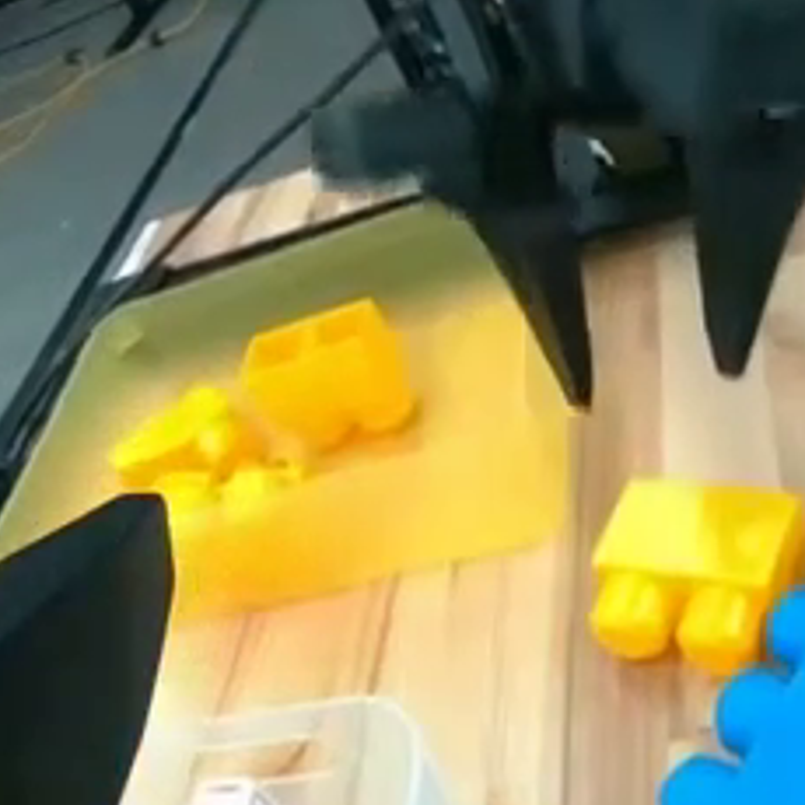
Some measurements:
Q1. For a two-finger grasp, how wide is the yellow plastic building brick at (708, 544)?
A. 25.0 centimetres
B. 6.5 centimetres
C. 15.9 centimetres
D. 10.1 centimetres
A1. B

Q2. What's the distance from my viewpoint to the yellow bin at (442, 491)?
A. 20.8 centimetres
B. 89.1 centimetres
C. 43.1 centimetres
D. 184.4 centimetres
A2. C

